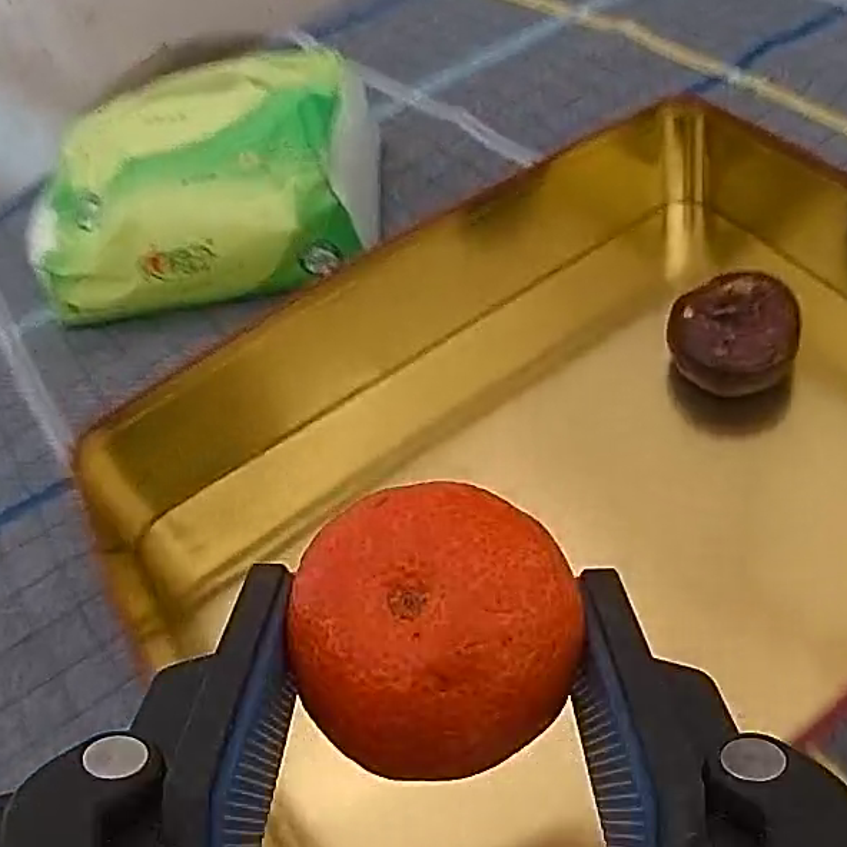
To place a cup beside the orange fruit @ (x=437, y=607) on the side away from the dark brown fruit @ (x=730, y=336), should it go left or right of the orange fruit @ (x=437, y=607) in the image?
left
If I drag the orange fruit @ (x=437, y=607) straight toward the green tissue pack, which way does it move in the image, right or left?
left
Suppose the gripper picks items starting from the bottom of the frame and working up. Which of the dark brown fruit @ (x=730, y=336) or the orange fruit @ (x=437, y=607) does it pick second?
the dark brown fruit
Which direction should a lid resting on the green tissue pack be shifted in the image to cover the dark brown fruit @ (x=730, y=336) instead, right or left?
right
